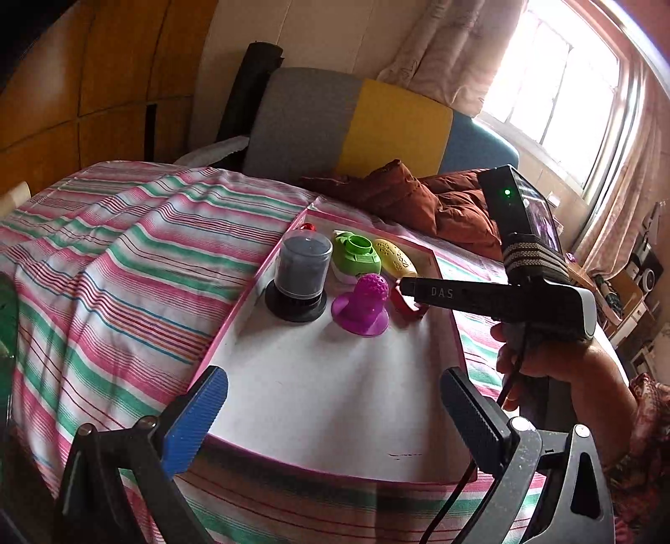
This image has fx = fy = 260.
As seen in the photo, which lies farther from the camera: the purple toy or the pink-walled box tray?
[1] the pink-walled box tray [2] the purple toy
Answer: [2] the purple toy
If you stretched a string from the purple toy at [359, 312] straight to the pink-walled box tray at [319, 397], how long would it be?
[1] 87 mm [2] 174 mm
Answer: [1] 87 mm
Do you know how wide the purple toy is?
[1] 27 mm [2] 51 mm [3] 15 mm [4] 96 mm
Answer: [2] 51 mm
